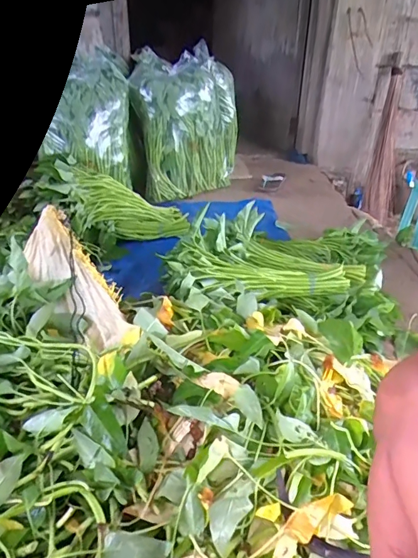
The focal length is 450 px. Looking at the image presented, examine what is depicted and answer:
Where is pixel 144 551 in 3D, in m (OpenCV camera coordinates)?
(-0.091, 0.379, 0.623)

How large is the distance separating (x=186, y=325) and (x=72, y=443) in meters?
0.352

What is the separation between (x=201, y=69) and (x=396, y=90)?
0.977m

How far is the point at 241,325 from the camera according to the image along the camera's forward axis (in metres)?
0.967

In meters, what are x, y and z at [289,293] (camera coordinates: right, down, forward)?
(0.221, 0.040, 1.223)

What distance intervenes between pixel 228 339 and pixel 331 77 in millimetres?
1428

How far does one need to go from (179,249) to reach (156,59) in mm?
1004

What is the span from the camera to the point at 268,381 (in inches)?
32.92

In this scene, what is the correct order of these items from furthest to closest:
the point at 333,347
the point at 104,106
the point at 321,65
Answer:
the point at 321,65
the point at 104,106
the point at 333,347

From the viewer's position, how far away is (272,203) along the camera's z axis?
192.8cm

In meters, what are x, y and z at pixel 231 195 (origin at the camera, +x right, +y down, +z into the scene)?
(0.107, -0.387, 2.080)

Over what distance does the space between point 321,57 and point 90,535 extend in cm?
180.2

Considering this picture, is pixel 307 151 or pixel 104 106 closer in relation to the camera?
pixel 104 106

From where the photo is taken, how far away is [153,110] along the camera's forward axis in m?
1.702

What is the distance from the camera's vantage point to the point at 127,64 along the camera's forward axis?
1.918m

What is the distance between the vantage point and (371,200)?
7.477 feet

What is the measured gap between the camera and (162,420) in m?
0.770

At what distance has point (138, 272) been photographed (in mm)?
1554

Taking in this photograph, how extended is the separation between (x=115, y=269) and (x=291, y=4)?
4.088ft

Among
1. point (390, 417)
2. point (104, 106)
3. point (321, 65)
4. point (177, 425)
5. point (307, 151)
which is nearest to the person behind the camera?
point (390, 417)

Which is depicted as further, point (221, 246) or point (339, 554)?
point (221, 246)

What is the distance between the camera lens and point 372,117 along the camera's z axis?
7.101 ft

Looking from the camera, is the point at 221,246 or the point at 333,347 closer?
the point at 333,347
